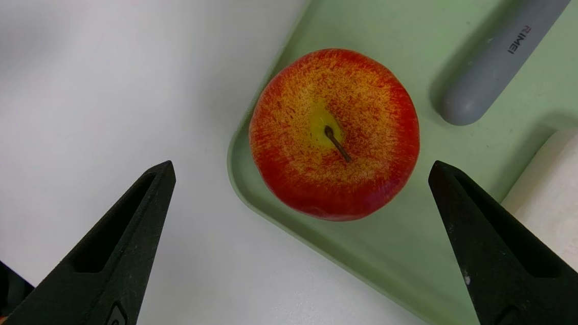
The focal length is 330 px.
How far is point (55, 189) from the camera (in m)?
0.259
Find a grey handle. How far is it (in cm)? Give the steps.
Position in the image: (492, 62)
Edge pixels: (483, 40), (519, 69)
Size in pixels = sqrt((519 - 483)^2 + (69 - 40)^2) = 46 px
True size ≈ 2.2 cm
Distance = focal length * true size / size in pixels = 330 * 2.2 / 46 = 15.8 cm
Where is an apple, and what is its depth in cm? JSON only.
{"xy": [334, 134], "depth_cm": 14.3}
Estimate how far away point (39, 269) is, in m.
0.272
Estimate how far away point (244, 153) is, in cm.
21.6
